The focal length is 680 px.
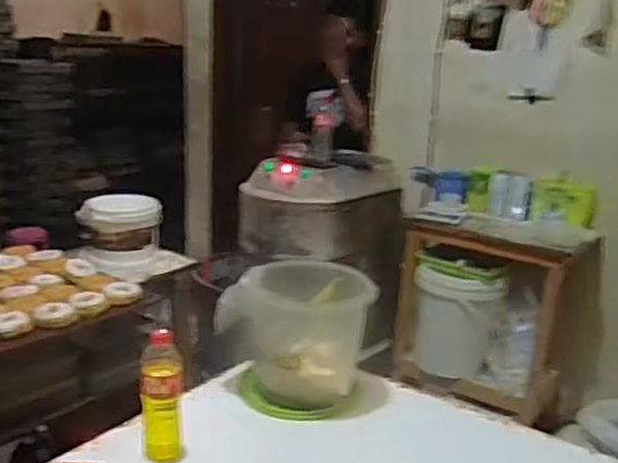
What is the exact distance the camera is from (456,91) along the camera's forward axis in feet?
8.228

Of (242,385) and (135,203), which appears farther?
(135,203)

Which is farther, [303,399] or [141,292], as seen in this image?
[141,292]

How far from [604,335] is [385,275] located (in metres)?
0.816

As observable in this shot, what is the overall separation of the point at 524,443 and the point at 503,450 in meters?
0.043

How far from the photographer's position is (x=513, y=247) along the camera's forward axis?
7.169ft

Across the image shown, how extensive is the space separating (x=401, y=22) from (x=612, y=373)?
57.35 inches

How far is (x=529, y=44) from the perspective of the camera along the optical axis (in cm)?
233.4

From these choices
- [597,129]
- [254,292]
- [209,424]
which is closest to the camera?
[209,424]

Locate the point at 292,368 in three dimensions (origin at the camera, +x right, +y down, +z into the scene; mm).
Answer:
(-33, 267, 1284)

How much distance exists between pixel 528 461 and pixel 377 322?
133.0 cm

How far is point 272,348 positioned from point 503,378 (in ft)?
4.114

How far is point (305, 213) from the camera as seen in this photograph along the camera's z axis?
2.184 meters

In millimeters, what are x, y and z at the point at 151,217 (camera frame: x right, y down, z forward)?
(-472, -32, 2056)

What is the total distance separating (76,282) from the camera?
1780 millimetres

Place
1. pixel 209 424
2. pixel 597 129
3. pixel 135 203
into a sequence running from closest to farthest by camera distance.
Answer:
pixel 209 424 < pixel 135 203 < pixel 597 129

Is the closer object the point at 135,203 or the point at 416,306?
the point at 135,203

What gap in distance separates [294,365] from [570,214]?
1.370 m

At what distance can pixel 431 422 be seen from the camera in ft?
4.419

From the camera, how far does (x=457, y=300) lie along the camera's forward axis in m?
2.302

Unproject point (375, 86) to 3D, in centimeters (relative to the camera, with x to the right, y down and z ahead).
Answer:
(25.2, -53.7, 272.5)

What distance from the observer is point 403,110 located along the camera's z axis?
2628mm

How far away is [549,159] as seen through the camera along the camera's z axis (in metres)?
2.397
